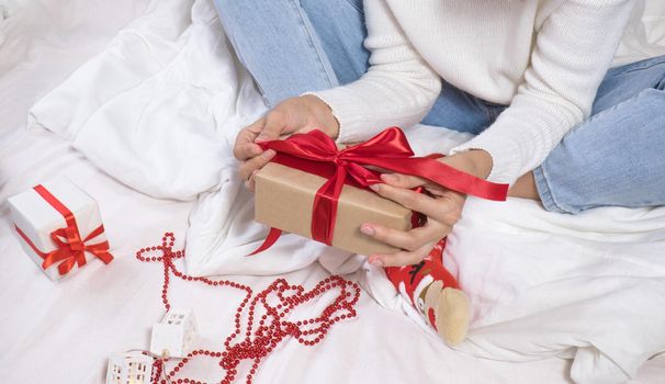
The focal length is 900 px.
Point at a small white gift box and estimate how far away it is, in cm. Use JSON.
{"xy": [59, 227], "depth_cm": 99.5}
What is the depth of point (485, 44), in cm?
108.8
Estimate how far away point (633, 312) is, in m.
0.907
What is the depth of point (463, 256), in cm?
99.7
